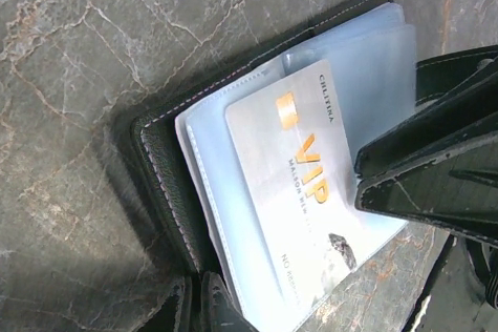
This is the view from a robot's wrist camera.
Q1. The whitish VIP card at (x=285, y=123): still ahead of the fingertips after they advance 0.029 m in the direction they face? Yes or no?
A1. yes

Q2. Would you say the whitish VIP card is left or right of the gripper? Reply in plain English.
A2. The whitish VIP card lies to the gripper's right.

